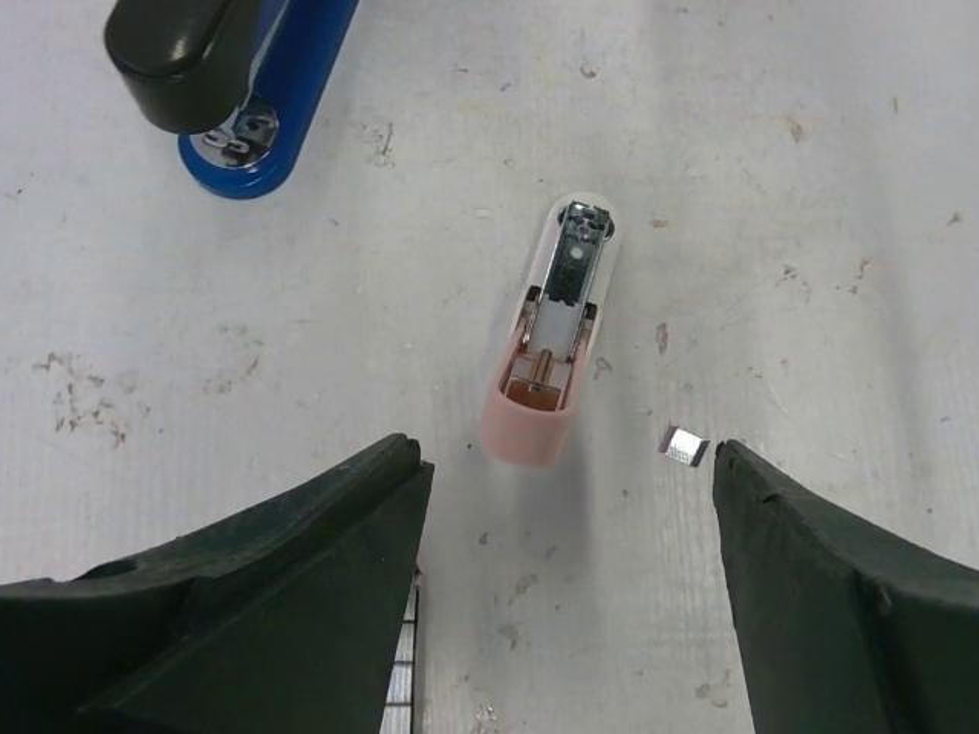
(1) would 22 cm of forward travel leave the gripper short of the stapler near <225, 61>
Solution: no
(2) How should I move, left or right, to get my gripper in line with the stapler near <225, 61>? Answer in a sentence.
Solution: To line up with the stapler near <225, 61>, the gripper must shift left.
